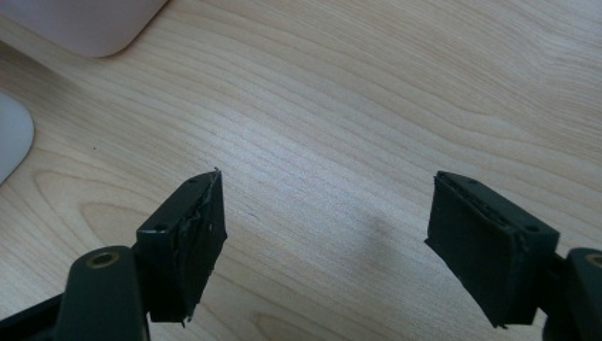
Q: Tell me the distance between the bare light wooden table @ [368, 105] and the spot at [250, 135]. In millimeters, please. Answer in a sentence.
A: The bare light wooden table @ [368, 105] and the spot at [250, 135] sit about 58 millimetres from each other.
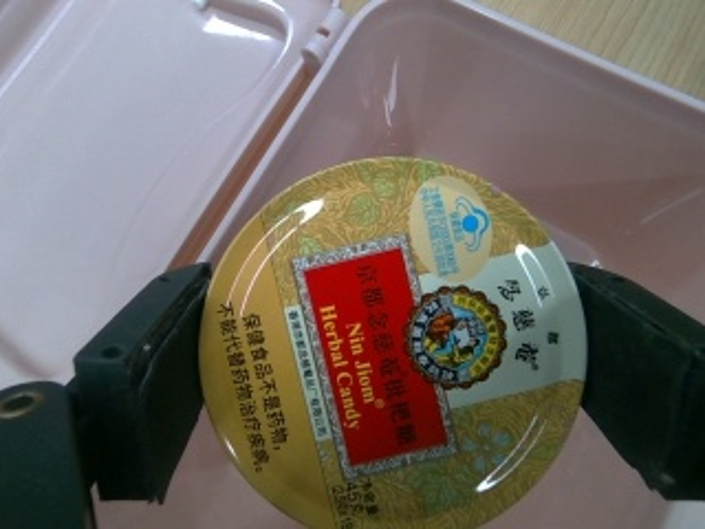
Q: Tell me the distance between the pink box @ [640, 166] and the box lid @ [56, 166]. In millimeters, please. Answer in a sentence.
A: The pink box @ [640, 166] and the box lid @ [56, 166] sit about 250 millimetres from each other.
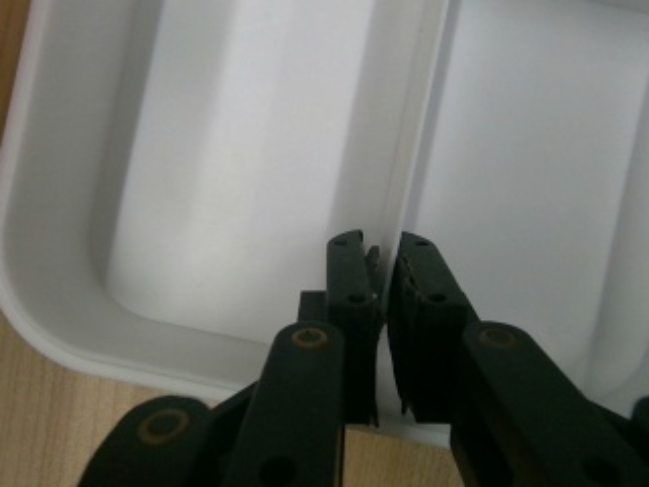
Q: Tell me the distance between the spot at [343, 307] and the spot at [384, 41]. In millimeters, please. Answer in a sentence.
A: The spot at [343, 307] and the spot at [384, 41] sit about 88 millimetres from each other.
